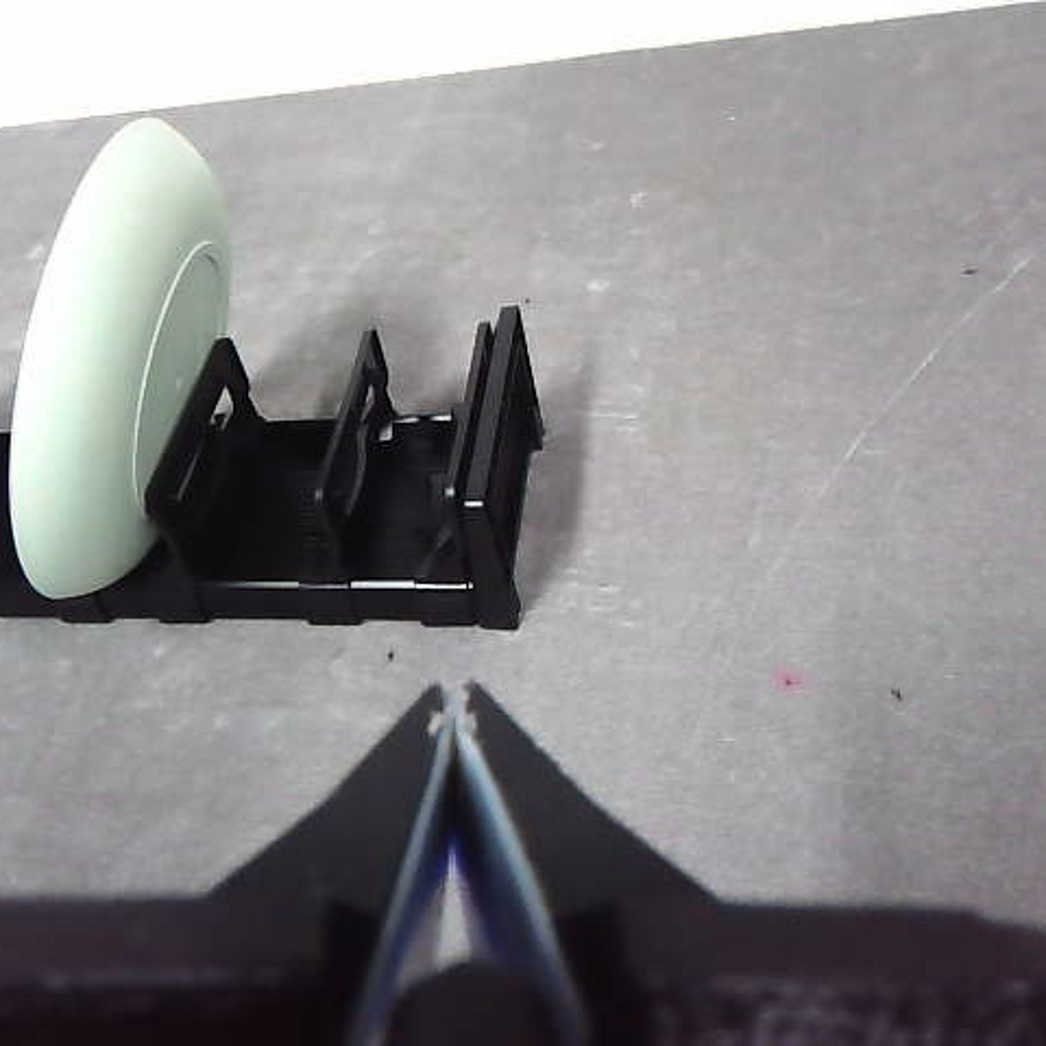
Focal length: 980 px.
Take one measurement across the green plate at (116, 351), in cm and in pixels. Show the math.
Actual span ≈ 17.9 cm
Opposite edges: (38, 589), (187, 142)
Span in pixels = √((187 - 38)² + (589 - 142)²) = 471 px
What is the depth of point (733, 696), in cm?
37.3
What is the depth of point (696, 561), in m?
0.417
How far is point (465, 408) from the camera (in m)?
0.396
